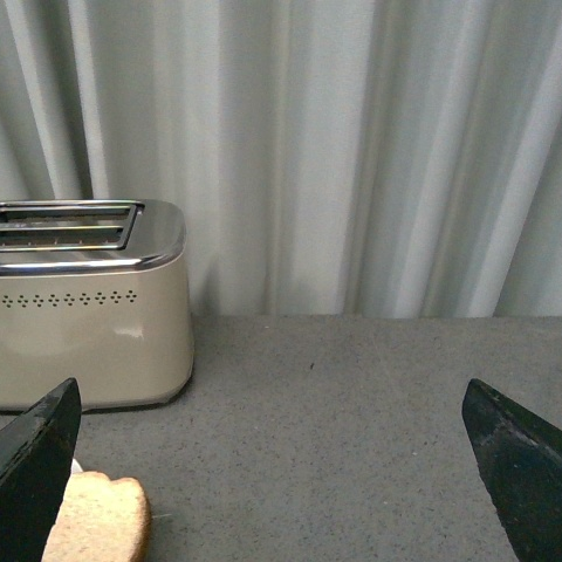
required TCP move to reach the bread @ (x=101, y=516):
Left 91 mm, down 221 mm and forward 117 mm
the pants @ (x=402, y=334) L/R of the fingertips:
Not found
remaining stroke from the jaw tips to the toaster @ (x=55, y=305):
269 mm
